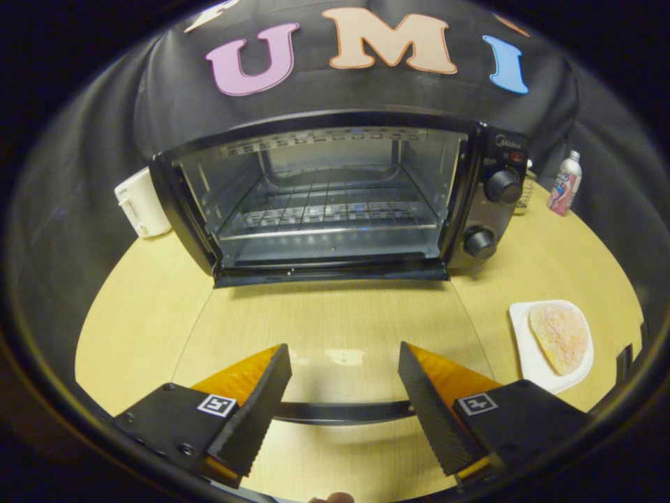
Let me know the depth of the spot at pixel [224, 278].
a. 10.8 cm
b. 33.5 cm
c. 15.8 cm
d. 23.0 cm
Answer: d
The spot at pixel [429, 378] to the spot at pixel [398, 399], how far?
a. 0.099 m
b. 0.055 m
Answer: a
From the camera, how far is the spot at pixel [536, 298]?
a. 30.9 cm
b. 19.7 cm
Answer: b
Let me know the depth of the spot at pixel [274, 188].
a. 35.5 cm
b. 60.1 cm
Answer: a
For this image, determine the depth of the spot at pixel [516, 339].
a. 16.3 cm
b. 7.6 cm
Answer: a
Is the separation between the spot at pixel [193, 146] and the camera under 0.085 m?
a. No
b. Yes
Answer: a
